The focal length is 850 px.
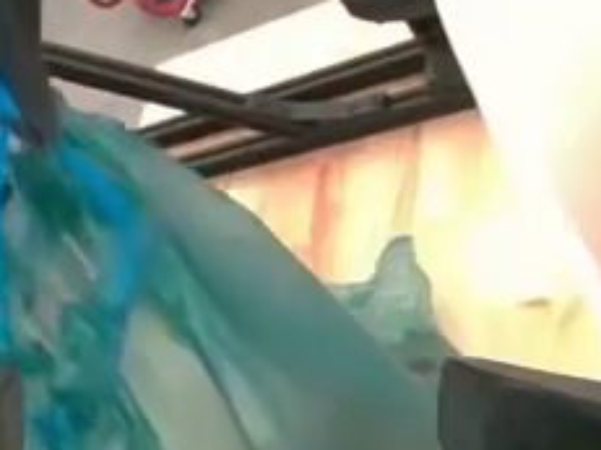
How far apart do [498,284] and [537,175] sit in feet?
1.124

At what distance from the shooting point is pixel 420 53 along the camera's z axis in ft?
2.246

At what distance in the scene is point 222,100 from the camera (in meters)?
0.721

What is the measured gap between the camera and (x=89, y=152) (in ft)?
0.816

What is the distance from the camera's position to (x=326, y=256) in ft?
2.131

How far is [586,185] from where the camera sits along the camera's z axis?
35.3cm

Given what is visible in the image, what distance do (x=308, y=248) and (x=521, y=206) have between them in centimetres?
15.9

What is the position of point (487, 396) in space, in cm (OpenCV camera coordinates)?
(2.0, 1.9, 9.6)

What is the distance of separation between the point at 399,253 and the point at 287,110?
175 millimetres

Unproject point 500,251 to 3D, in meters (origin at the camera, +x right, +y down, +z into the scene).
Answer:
(0.126, 0.018, 0.579)

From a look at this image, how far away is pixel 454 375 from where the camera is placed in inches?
4.22

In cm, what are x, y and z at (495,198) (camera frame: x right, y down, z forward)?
(12.9, -1.7, 60.6)

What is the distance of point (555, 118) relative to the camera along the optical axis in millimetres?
321

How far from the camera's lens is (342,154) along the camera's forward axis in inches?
27.80

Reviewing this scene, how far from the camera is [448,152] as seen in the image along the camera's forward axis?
0.651 metres

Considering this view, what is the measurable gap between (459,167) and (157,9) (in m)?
2.020
